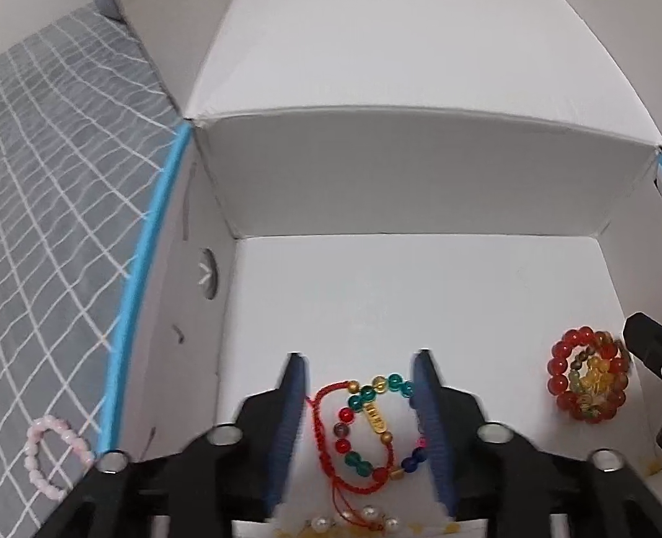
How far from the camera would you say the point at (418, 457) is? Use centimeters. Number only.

20.8

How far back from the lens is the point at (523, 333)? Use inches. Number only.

9.9

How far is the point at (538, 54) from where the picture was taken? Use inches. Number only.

8.9

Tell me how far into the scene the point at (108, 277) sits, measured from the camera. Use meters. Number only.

0.290

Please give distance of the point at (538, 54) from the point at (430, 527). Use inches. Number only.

13.4

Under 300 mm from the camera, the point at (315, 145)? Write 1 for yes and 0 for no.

1

